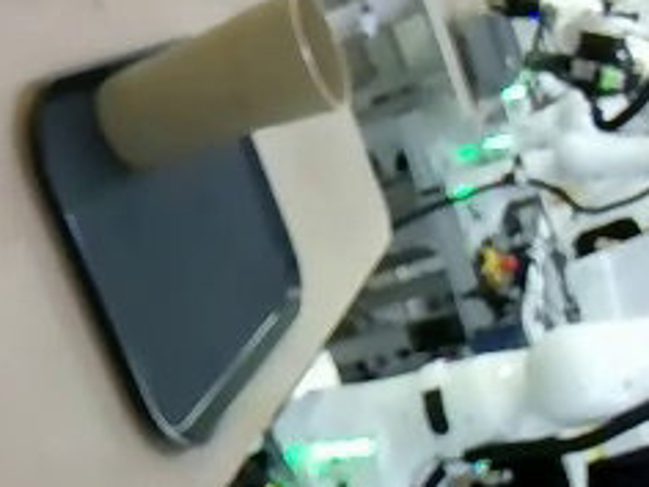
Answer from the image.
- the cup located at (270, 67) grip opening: 72 mm
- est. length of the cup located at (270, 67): 174 mm
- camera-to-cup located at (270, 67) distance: 611 mm
